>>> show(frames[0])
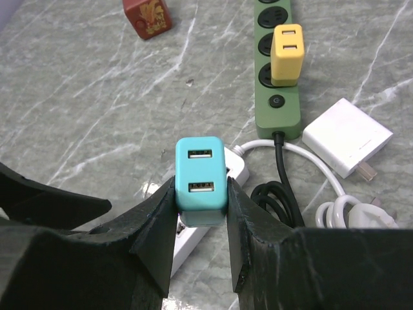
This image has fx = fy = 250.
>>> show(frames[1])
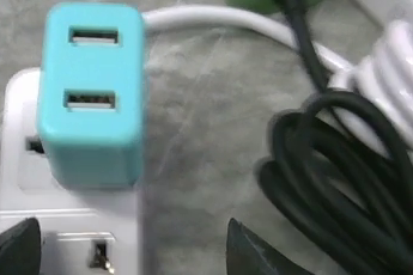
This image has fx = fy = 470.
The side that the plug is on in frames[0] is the right.
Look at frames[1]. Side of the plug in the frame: left.
